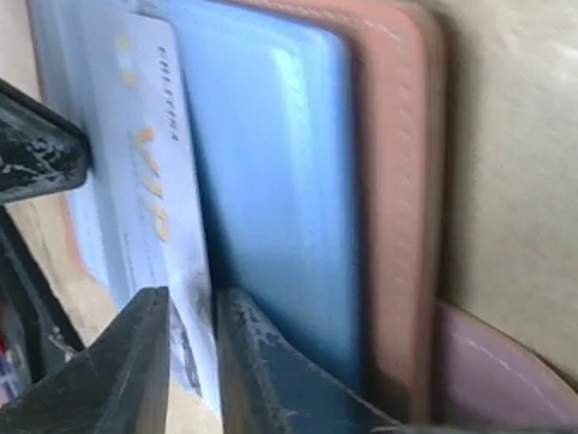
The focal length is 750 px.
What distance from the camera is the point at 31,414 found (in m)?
0.079

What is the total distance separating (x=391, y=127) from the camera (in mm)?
98

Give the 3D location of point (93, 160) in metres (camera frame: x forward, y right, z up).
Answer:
(0.192, -0.052, 0.015)

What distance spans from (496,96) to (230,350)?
0.050m

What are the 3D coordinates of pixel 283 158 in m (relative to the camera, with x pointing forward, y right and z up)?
(0.116, -0.001, 0.009)

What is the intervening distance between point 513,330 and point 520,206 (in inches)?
0.66

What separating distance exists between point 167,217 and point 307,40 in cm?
6.9

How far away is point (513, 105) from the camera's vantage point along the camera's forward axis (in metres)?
0.086

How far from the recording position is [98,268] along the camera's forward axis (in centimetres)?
22.1

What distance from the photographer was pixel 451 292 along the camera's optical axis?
0.342ft

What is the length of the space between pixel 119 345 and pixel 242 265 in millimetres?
38

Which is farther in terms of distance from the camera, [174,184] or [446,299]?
[174,184]

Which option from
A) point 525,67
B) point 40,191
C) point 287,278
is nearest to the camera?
point 525,67

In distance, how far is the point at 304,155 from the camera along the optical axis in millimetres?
111

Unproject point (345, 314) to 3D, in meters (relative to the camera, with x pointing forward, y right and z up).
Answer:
(0.115, 0.008, -0.015)

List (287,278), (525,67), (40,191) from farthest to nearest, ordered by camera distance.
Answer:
(40,191)
(287,278)
(525,67)

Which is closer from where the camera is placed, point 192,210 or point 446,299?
point 446,299

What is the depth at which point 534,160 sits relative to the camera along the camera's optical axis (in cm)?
8.6

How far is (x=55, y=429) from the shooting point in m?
0.074

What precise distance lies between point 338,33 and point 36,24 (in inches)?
5.22

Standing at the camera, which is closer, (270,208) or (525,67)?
(525,67)

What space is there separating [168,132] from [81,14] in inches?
1.78

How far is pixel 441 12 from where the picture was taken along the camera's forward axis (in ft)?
0.295
